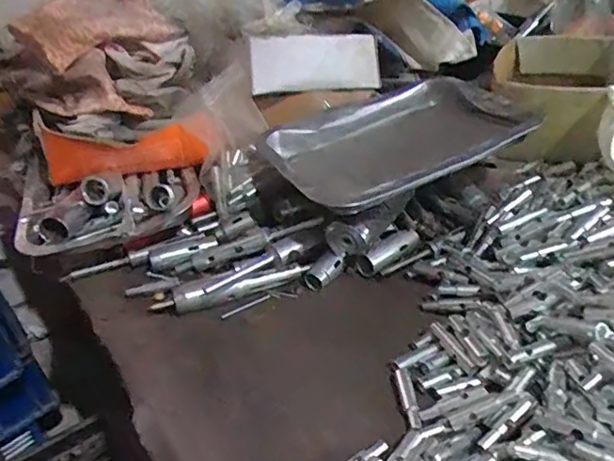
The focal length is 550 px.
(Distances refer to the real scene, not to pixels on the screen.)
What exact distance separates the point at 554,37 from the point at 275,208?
17.71 inches

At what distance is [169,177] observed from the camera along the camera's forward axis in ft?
1.937

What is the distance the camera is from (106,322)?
1.647 ft

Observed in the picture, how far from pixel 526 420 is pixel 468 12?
0.498 m

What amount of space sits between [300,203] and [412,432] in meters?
0.250

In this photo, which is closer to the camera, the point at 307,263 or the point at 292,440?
the point at 292,440

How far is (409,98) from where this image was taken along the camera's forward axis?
63.7 cm

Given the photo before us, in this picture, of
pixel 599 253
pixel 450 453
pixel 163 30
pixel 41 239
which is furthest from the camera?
pixel 163 30

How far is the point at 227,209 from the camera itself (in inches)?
23.32

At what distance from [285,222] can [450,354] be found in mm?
211

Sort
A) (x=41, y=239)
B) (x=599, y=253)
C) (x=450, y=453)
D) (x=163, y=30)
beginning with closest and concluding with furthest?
(x=450, y=453)
(x=599, y=253)
(x=41, y=239)
(x=163, y=30)

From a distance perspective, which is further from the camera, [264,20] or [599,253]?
[264,20]

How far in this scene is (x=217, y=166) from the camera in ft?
1.933

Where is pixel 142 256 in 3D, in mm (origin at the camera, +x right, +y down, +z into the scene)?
(-166, 26, 558)

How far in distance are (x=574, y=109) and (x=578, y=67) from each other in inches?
6.37

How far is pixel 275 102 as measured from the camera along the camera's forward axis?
24.44 inches

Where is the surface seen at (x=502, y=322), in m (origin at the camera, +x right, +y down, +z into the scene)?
(0.152, 0.071, 0.430)

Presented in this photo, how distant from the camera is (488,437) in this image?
0.373m

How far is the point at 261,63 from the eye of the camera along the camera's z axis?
60.4cm

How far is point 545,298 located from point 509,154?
0.881ft

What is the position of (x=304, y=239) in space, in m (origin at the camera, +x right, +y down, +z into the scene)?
(-0.003, 0.009, 0.530)

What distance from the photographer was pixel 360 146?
60.8 centimetres

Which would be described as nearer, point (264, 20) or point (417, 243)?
point (417, 243)
